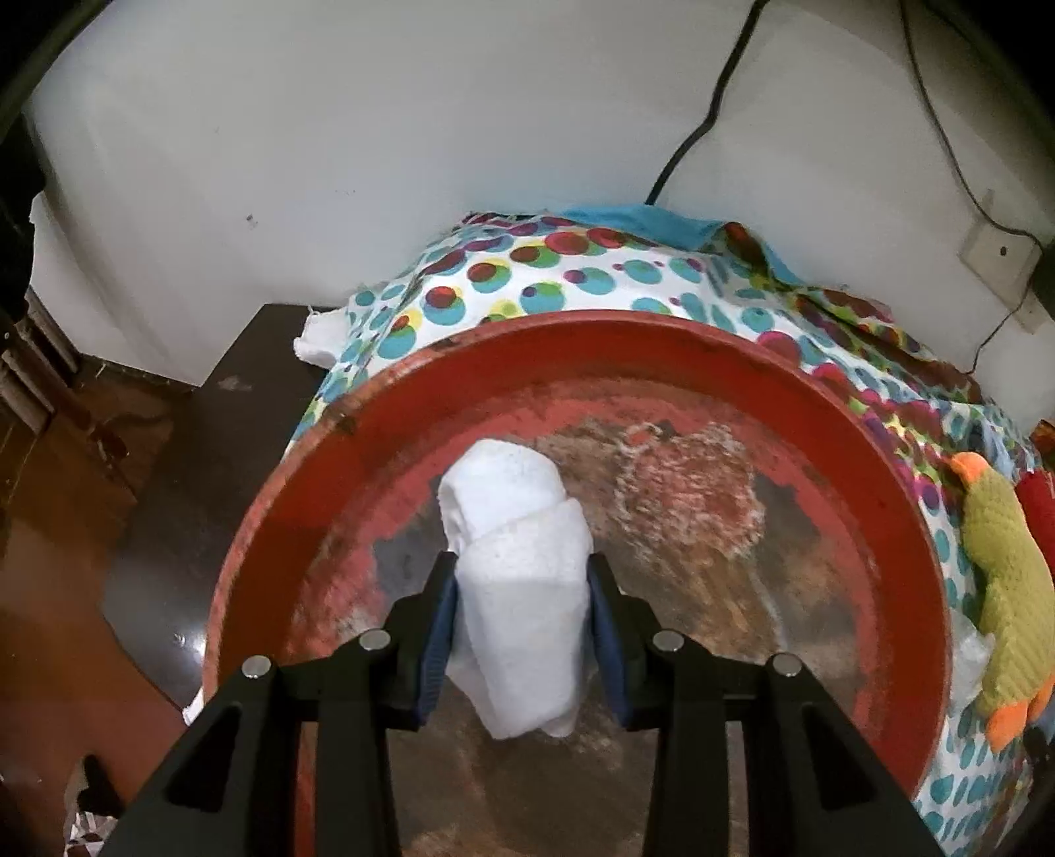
If a person carried the red tray located at (738, 498) to the white cloth located at (521, 542), would they be moving it farther from the camera or closer to the camera? Closer
Moving the white cloth located at (521, 542) horizontally to reach the red tray located at (738, 498): right or left? Right
Quick check: is the white cloth located at (521, 542) more than 4.4 cm wide? No
